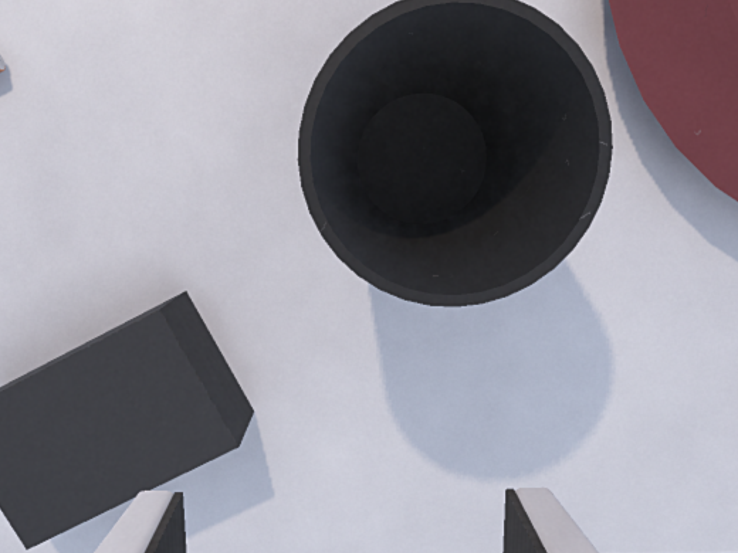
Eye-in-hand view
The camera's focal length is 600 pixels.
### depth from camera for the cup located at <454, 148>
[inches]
8.3

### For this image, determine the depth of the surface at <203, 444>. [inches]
7.9

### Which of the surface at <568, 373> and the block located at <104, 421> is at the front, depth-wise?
block located at <104, 421>

